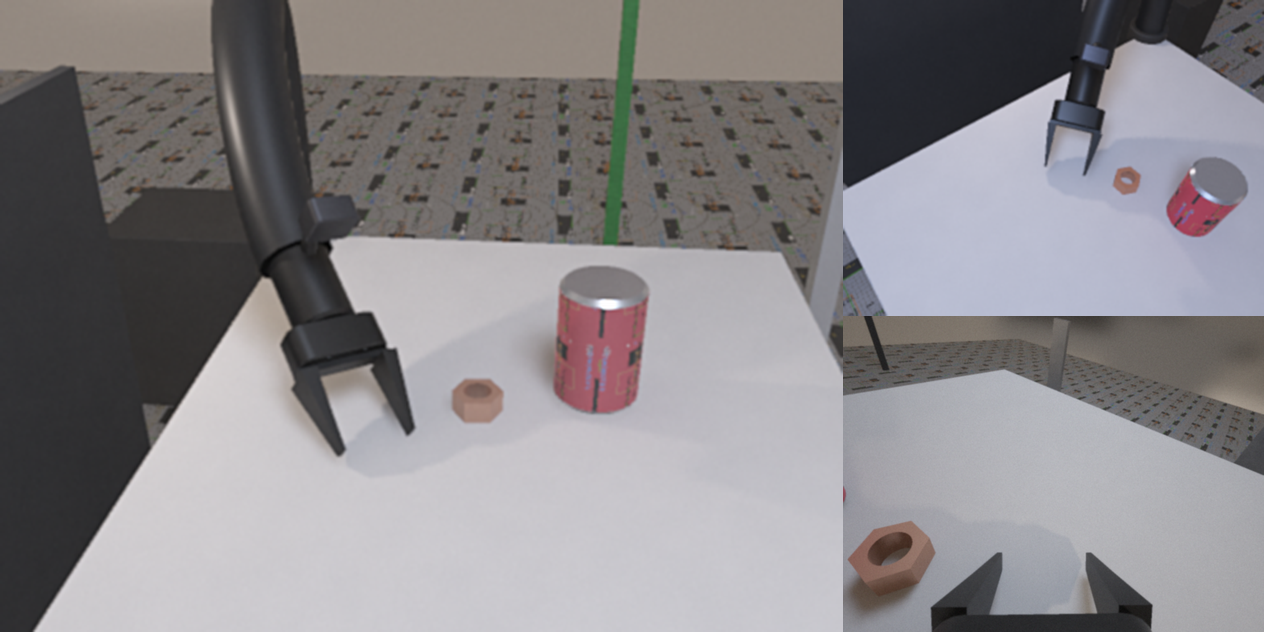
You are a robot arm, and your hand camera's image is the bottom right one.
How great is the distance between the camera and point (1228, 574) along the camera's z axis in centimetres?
18.0

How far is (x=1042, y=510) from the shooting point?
20.7 centimetres

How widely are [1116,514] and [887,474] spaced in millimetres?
232

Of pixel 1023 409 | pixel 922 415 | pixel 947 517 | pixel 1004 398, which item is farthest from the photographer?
pixel 1004 398

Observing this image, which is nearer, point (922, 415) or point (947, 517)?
point (947, 517)

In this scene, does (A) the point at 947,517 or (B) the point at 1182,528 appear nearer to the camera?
(A) the point at 947,517

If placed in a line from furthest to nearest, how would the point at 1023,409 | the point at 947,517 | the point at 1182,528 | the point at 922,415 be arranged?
the point at 1023,409 > the point at 922,415 > the point at 1182,528 > the point at 947,517

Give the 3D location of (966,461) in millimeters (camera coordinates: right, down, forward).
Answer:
(-100, -15, 249)

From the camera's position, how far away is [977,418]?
32.9cm

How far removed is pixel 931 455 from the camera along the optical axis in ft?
0.814

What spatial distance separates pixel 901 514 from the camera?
18.5 centimetres

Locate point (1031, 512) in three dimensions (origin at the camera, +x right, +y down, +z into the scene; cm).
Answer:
(-2.1, 3.6, 20.4)

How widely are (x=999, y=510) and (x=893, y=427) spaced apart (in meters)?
0.201

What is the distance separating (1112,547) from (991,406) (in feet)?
0.976

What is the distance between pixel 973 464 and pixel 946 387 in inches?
9.69

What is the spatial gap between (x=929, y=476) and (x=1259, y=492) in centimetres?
39.4

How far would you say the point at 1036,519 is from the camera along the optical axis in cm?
19.8

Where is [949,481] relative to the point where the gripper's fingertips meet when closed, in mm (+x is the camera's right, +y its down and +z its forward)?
(-100, -56, 61)

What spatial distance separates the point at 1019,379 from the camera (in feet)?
1.630

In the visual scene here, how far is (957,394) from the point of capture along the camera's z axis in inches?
15.29

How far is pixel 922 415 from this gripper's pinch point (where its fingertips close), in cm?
28.2

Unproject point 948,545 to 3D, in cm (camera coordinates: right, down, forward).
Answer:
(-8.1, 5.6, 16.8)

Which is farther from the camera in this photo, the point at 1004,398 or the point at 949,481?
the point at 1004,398

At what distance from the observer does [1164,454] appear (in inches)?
12.52

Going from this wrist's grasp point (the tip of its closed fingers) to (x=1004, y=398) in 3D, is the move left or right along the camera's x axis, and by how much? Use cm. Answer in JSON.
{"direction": "left", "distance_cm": 8.3}

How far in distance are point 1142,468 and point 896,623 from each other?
278 millimetres
